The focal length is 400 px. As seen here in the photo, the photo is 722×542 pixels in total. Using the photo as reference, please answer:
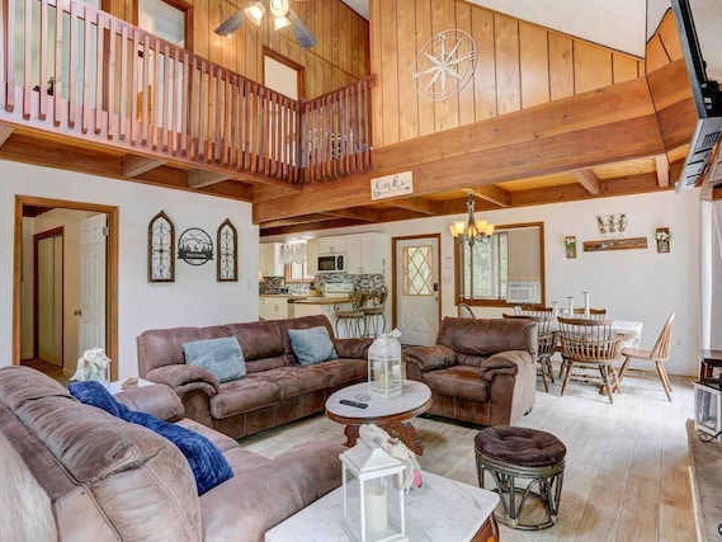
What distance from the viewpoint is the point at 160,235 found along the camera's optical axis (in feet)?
15.4

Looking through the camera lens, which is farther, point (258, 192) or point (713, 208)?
point (258, 192)

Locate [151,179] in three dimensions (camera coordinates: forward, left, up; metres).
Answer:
(4.58, 2.44, 1.06)

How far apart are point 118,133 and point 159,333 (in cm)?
170

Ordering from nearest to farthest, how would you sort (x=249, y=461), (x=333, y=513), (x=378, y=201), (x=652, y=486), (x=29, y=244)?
1. (x=333, y=513)
2. (x=249, y=461)
3. (x=652, y=486)
4. (x=378, y=201)
5. (x=29, y=244)

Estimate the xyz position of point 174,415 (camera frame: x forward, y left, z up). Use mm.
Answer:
(2410, 1141, -882)

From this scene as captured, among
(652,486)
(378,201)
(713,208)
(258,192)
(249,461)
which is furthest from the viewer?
(258,192)

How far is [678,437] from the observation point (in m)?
3.24

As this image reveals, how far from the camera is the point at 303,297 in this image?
7.80m

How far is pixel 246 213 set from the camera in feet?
18.5

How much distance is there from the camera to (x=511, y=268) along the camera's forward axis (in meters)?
6.41

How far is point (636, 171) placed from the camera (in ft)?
17.0

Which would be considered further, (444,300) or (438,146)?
(444,300)

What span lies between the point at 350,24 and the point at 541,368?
664 centimetres

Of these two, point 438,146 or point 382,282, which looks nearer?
point 438,146

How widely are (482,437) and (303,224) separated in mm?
7011

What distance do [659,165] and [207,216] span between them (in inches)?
202

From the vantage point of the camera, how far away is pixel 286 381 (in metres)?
3.39

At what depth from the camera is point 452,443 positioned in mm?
3160

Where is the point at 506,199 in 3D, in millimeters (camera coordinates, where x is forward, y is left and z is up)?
(6179, -2219, 1087)

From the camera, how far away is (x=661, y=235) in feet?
17.1

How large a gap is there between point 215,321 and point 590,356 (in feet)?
14.5

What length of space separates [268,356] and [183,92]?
263 centimetres
